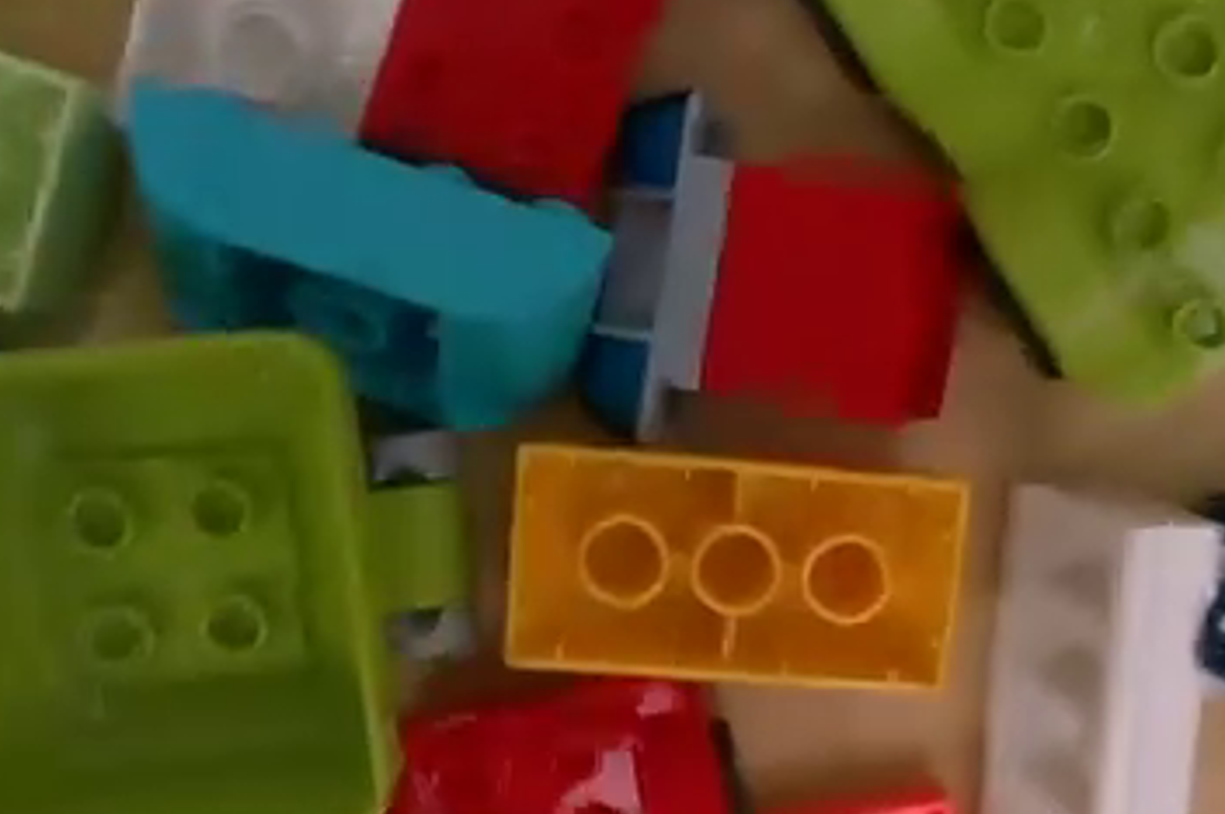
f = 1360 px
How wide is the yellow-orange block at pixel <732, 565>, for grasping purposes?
3.2 cm
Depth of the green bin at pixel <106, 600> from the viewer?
17.9 cm
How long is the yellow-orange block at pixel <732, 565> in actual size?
6.4 cm
